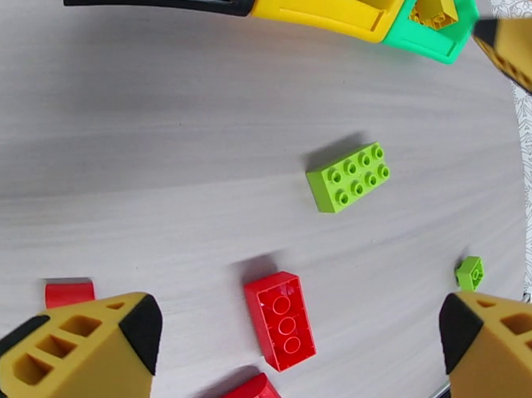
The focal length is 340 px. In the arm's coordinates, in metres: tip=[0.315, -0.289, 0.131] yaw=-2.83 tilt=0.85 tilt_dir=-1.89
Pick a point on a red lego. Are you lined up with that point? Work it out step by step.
Red lego: pixel (279, 318)
Spot straight below the gripper: (180, 269)
Error right in the picture: about 0.059 m
Error up in the picture: about -0.033 m
Picture right, in the arm's axes = (cos(yaw), sin(yaw)) = (cos(-2.83), sin(-2.83)) = (-0.952, -0.307)
Picture up, in the arm's axes = (-sin(yaw), cos(yaw)) = (0.307, -0.952)
Move = error right * picture right + error up * picture up = 0.059 * (-0.952, -0.307) + (-0.033) * (0.307, -0.952) = (-0.066, 0.013) m
Target = tip + move = (0.315, -0.289) + (-0.066, 0.013) = (0.249, -0.276) m
Length of the move = sqrt((-0.066)^2 + 0.013^2) = 0.067 m
Lined up (within 0.02 m)? 0.067 >= 0.02, so no
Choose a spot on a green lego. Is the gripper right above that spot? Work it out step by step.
Green lego: pixel (349, 176)
Spot straight below the gripper: (180, 269)
Error right in the picture: about 0.114 m
Error up in the picture: about 0.063 m
Picture right, in the arm's axes = (cos(yaw), sin(yaw)) = (cos(-2.83), sin(-2.83)) = (-0.952, -0.307)
Picture up, in the arm's axes = (-sin(yaw), cos(yaw)) = (0.307, -0.952)
Move = error right * picture right + error up * picture up = 0.114 * (-0.952, -0.307) + 0.063 * (0.307, -0.952) = (-0.089, -0.095) m
Target = tip + move = (0.315, -0.289) + (-0.089, -0.095) = (0.226, -0.384) m
Length of the move = sqrt((-0.089)^2 + (-0.095)^2) = 0.130 m
Lined up (within 0.02 m)? 0.130 >= 0.02, so no
